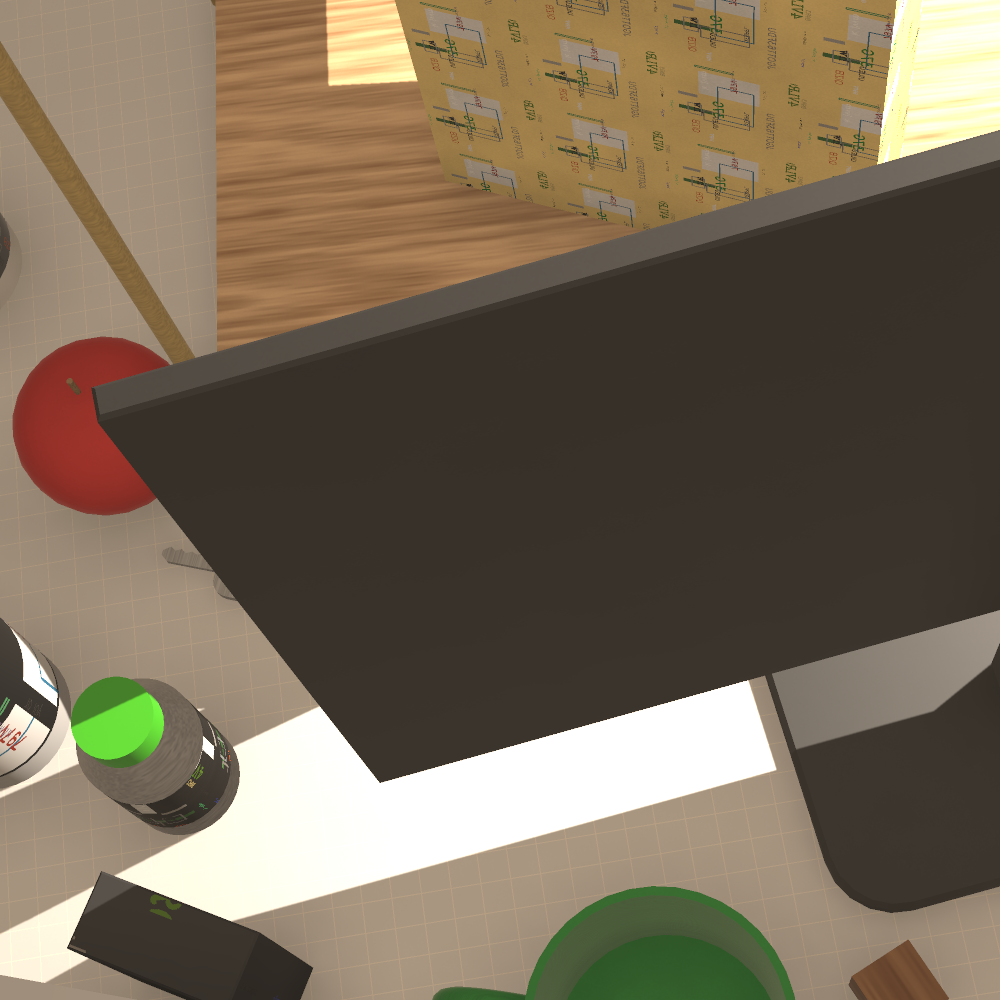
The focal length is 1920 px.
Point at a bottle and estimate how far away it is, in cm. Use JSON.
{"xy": [154, 754], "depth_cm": 68.5}
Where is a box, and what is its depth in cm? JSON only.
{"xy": [183, 947], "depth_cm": 64.9}
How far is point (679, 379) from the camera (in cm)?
43.2
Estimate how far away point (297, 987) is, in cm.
71.5
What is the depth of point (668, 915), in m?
0.672
